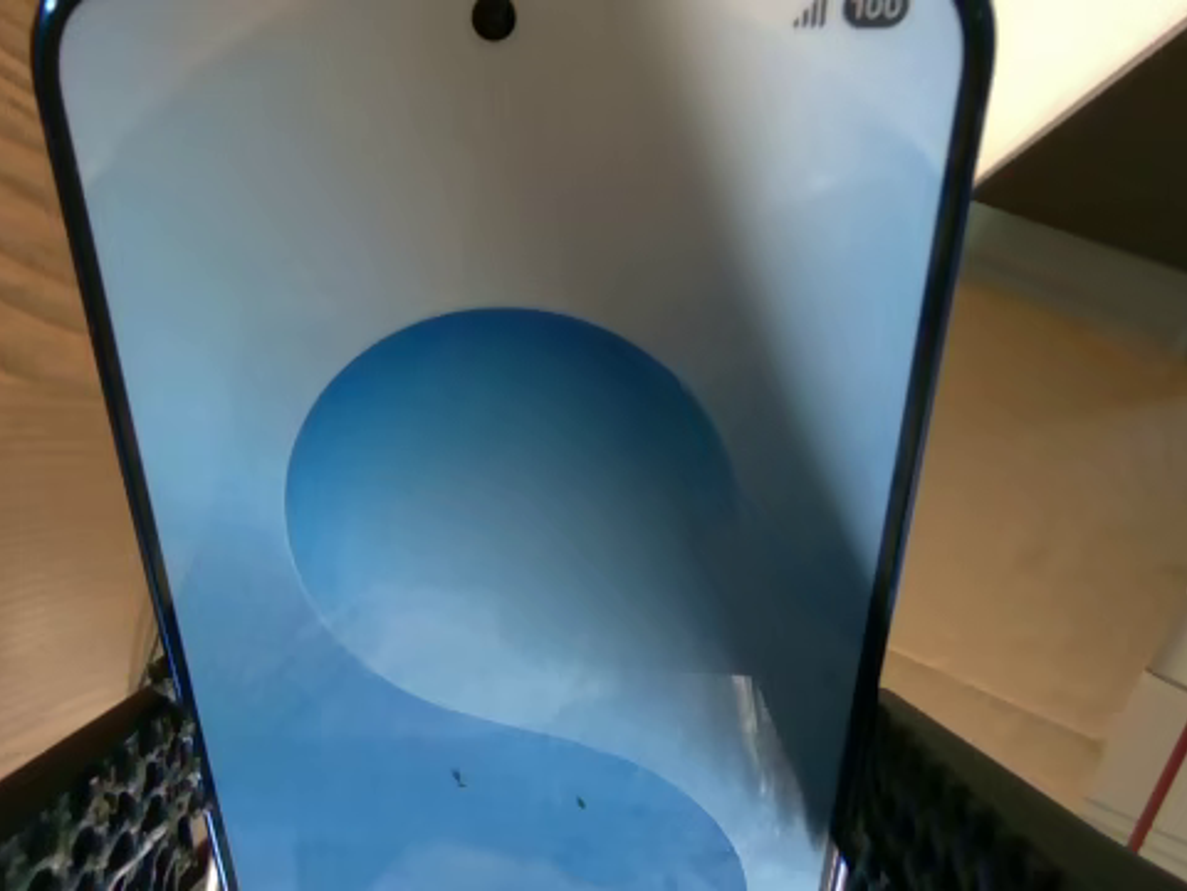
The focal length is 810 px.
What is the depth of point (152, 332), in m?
0.075
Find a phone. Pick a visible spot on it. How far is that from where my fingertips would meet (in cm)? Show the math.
Where the fingertips would meet: at (517, 730), depth ≈ 9.5 cm
Phone: at (515, 248), depth ≈ 7.0 cm
Ahead = object depth - fingertip depth = 7.0 - 9.5 = -2.5 cm
Right of the fingertips ≈ 0.0 cm
Down from the fingertips ≈ -5.1 cm
Straight-line distance = √(ahead² + right² + down²) = √((-2.5)² + 0.0² + (-5.1)²) = 5.7 cm
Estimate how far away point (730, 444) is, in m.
0.075
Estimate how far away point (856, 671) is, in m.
0.083
